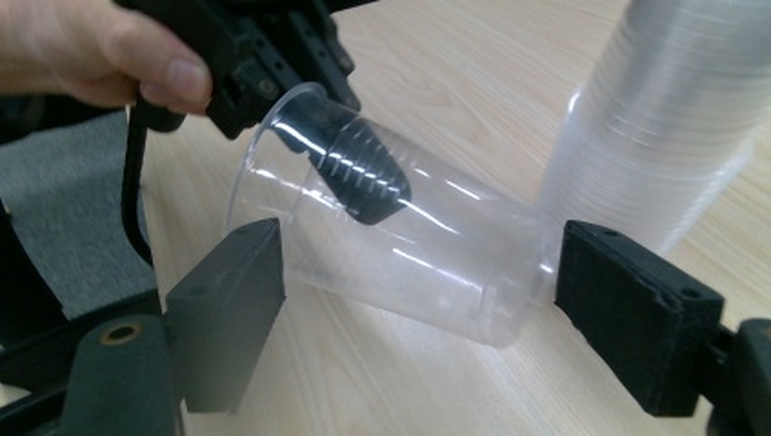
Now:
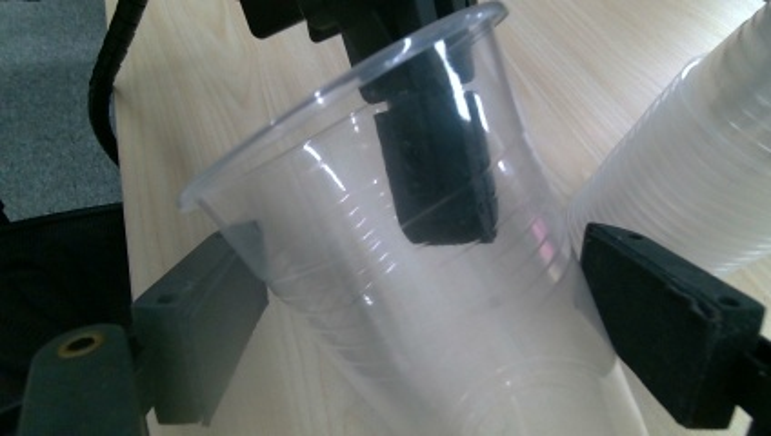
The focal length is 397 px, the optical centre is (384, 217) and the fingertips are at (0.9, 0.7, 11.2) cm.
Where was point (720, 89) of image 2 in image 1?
[595, 114]
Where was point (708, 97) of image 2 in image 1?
[588, 119]
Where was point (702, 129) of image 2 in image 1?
[589, 146]
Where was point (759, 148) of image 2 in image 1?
[639, 155]
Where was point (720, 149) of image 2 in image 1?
[610, 160]
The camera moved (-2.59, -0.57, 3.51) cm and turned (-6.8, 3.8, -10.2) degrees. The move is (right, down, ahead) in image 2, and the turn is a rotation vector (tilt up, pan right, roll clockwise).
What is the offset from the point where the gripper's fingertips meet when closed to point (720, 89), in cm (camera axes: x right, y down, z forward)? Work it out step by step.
Match in image 1: (595, 114)
Lens distortion: small
Without the rotation = (595, 114) rotated by (6.8, -3.8, 10.2) degrees = (587, 104)
Shift in x = 587 - 720 = -133 px
Pixels from centre = 587 - 384 = 203 px
Depth = (focal length * move right - pixels from centre * move ahead) / shift = (397 * (-2.59) - 203 * 3.51) / (-133) = (-1028.23 - 712.53) / (-133) = -1740.76 / (-133) = 13.1 cm
Right of the camera = (x - centre x) * depth / focal length = (720 - 384) * 13.1 / 397 = 11.1 cm
Down from the camera = (y - centre y) * depth / focal length = (89 - 217) * 13.1 / 397 = -4.2 cm
Offset = (right, down, depth) - fingertips = (11.1, -4.2, 13.1) - (0.9, 0.7, 11.2) = (10.2, -4.9, 1.9) cm
Would the fingertips close on that exact spot? no
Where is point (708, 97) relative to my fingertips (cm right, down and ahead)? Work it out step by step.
Match in image 1: (588, 119)
Lens distortion: small
Without the rotation = (588, 119) rotated by (6.8, -3.8, 10.2) degrees = (580, 108)
Shift in x = 580 - 708 = -128 px
Pixels from centre = 580 - 384 = 196 px
Depth = (focal length * move right - pixels from centre * move ahead) / shift = (397 * (-2.59) - 196 * 3.51) / (-128) = (-1028.23 - 687.96) / (-128) = -1716.19 / (-128) = 13.4 cm
Right of the camera ≈ 11.1 cm
Down from the camera ≈ -4.1 cm
Offset = (right, down, depth) - fingertips = (11.1, -4.1, 13.4) - (0.9, 0.7, 11.2) = (10.2, -4.8, 2.2) cm
Would the fingertips close on that exact spot? no
